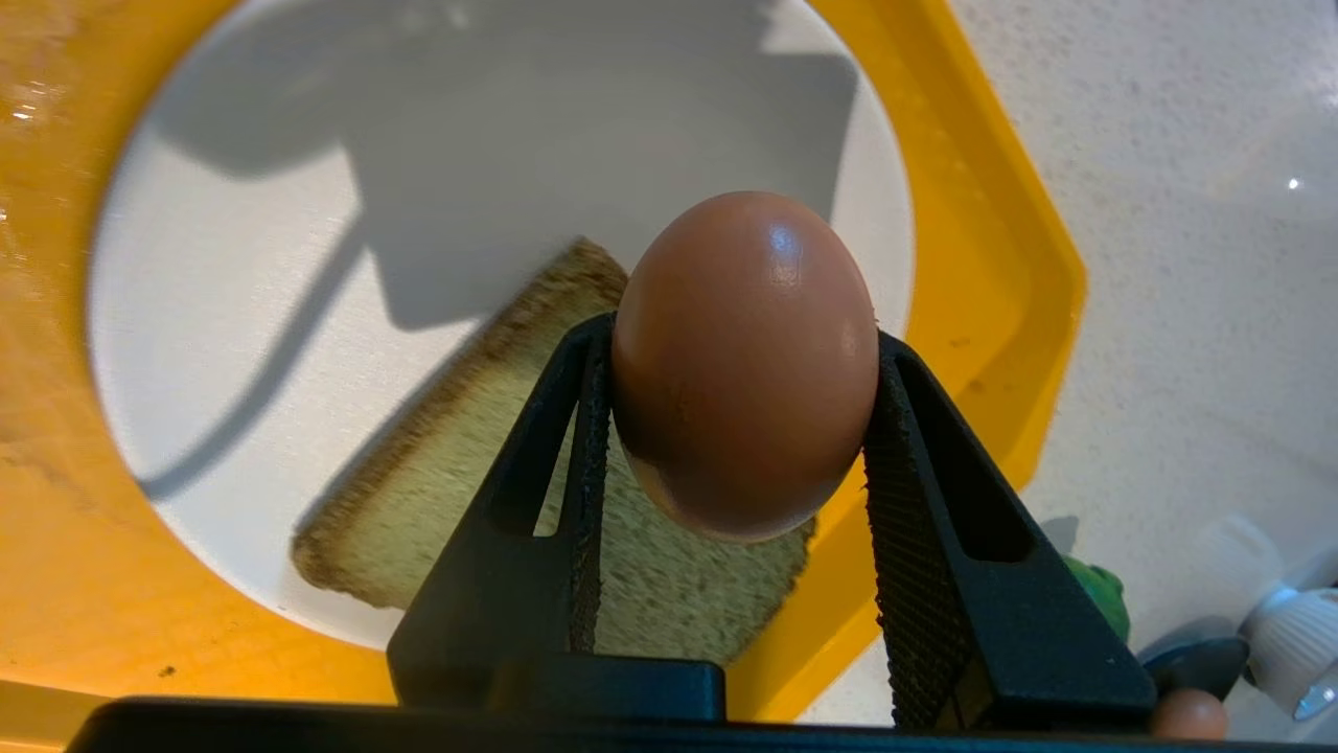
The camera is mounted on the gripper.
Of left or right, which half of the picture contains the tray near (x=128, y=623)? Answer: Left
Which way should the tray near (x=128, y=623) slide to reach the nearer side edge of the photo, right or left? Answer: Left
